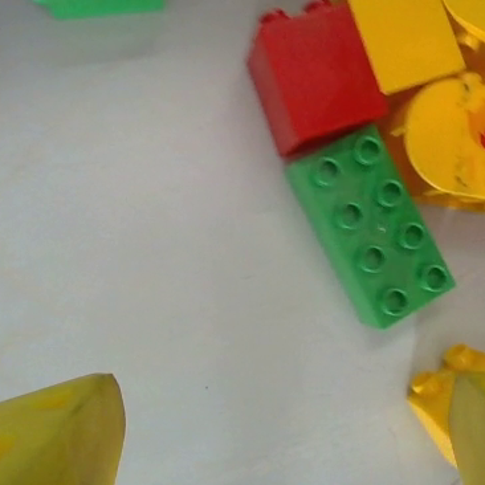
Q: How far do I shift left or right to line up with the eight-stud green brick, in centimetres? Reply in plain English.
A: The left-right offset of the eight-stud green brick with respect to the end effector is 2.8cm right.
